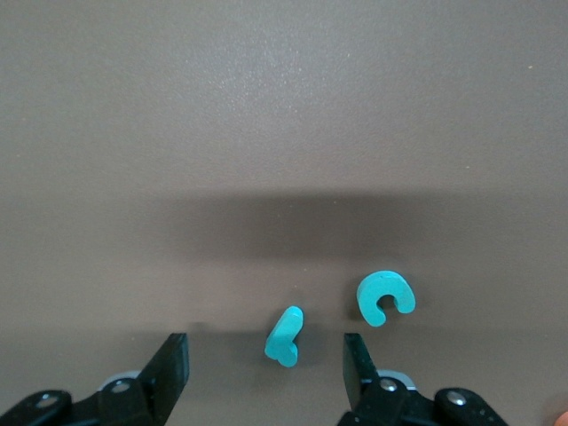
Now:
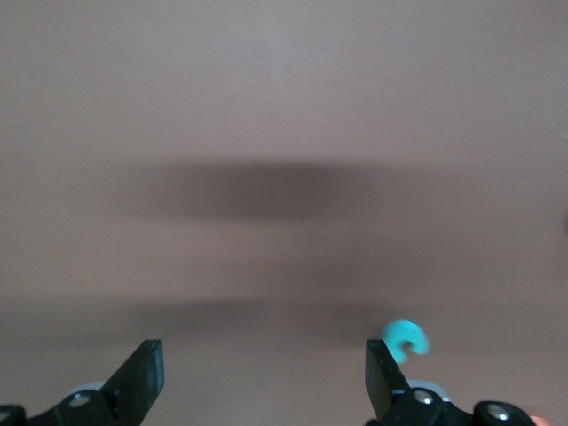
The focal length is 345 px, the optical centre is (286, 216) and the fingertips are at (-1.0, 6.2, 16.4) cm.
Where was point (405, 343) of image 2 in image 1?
[386, 298]
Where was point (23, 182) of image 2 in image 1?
out of view
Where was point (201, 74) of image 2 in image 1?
out of view
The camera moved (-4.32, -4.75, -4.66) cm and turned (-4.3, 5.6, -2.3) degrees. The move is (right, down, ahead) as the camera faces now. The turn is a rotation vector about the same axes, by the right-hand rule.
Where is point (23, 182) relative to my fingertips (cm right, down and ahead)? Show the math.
Match in image 1: out of view, so can't triangulate
Estimated depth ≈ 17.7 cm
Right of the camera ≈ -13.7 cm
Down from the camera ≈ -1.8 cm
From the fingertips = (right, down, depth) - fingertips = (-13.7, -1.8, 17.7) - (-1.0, 6.2, 16.4) = (-12.7, -8.0, 1.3) cm
Would the fingertips close on that exact spot? no
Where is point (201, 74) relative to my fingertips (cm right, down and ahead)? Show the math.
Match in image 1: out of view, so can't triangulate
Estimated depth ≈ 16.7 cm
Right of the camera = (x - centre x) × depth / focal length = (201 - 286) × 16.7 / 345 = -4.1 cm
Down from the camera = (y - centre y) × depth / focal length = (74 - 216) × 16.7 / 345 = -6.9 cm
From the fingertips = (right, down, depth) - fingertips = (-4.1, -6.9, 16.7) - (-1.0, 6.2, 16.4) = (-3.1, -13.1, 0.3) cm
Would the fingertips close on that exact spot? no
